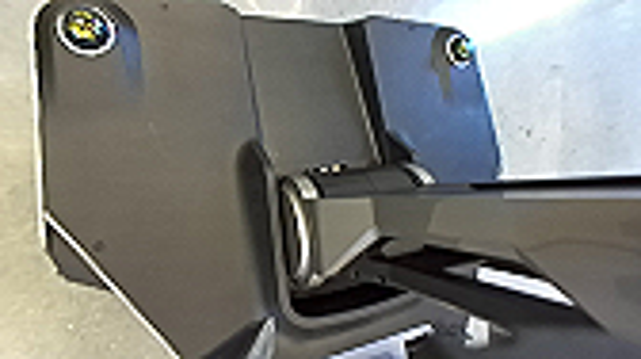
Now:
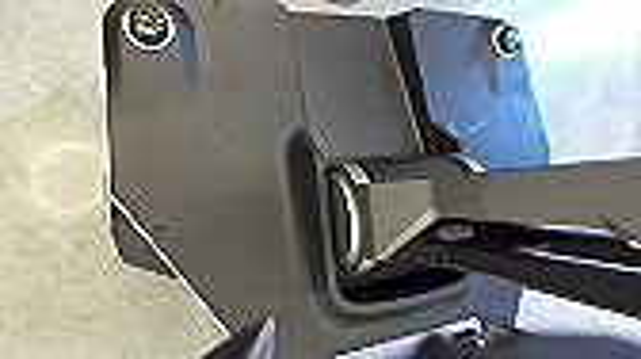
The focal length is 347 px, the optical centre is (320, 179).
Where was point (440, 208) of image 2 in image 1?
[381, 227]
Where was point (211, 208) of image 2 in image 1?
[156, 223]
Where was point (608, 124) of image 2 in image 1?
[557, 127]
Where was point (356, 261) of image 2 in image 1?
[307, 276]
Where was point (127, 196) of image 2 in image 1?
[62, 212]
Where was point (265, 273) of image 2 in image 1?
[214, 289]
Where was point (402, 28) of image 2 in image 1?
[358, 36]
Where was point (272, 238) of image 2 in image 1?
[222, 253]
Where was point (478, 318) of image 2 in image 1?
[432, 326]
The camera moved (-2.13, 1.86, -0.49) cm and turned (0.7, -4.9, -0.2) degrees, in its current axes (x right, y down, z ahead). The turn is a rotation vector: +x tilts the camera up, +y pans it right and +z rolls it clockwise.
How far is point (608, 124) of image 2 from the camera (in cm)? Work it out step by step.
Same point in image 1: (557, 127)
Lens distortion: small
With the camera's turn undone = (557, 127) rotated by (-0.7, 4.9, 0.2) degrees = (603, 129)
Shift in x = 603 − 608 = -5 px, too small to triangulate
Depth by eye ≈ 109.9 cm
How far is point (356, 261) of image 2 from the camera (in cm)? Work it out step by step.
Same point in image 1: (307, 276)
Lens distortion: small
With the camera's turn undone = (307, 276) rotated by (-0.7, 4.9, 0.2) degrees = (336, 281)
Shift in x = 336 − 356 = -20 px
Pixels from centre = 336 − 320 = 16 px
Depth = (focal length × move right − pixels from centre × move ahead) ÷ shift = (347 × (-2.13) − 16 × (-0.49)) ÷ (-20) = (-739.11 − (-7.84)) ÷ (-20) = -731.27 ÷ (-20) = 36.6 cm
